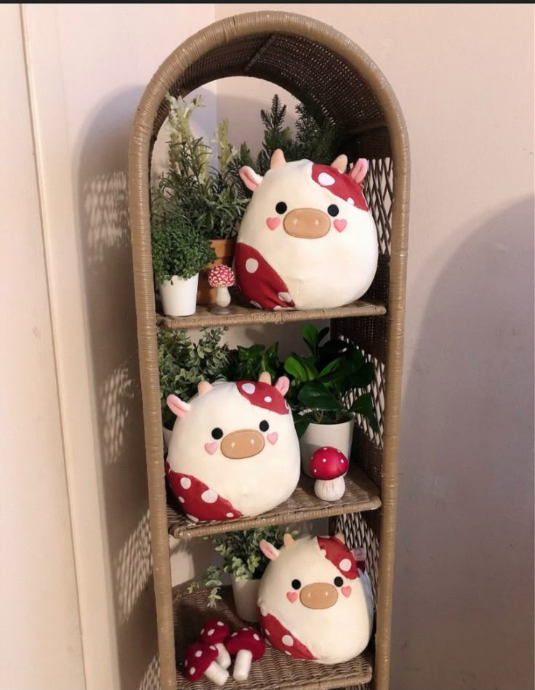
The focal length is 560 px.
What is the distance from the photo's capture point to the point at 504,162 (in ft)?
3.70

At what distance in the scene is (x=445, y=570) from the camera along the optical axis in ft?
4.40

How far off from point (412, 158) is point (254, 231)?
18.2 inches

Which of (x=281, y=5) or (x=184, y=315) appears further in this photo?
(x=281, y=5)

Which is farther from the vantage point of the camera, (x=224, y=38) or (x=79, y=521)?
(x=79, y=521)

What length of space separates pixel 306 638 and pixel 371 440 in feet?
1.28

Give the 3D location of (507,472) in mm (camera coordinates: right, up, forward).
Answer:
(523, -278, 1229)

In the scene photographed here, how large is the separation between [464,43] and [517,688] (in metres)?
1.40

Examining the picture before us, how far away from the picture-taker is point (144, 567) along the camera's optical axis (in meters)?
1.29

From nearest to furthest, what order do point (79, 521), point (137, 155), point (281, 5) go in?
point (137, 155) → point (79, 521) → point (281, 5)

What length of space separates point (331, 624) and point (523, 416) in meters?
0.58

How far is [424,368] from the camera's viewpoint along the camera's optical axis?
4.17 feet

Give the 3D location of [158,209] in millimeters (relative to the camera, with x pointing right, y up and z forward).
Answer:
(-190, 234, 979)

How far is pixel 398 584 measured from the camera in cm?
139

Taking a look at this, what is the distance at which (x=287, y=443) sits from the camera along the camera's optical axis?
3.22ft

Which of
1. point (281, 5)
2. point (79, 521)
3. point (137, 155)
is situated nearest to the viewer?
point (137, 155)

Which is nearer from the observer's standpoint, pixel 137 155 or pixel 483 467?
pixel 137 155

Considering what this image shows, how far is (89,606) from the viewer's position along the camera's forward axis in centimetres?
108

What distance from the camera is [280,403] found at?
3.25 feet

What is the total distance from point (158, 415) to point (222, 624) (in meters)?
0.52

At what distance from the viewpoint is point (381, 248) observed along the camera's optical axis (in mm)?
1094

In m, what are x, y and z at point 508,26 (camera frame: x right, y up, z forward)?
(0.46, 0.61, 1.08)

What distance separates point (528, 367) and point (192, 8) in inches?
41.7
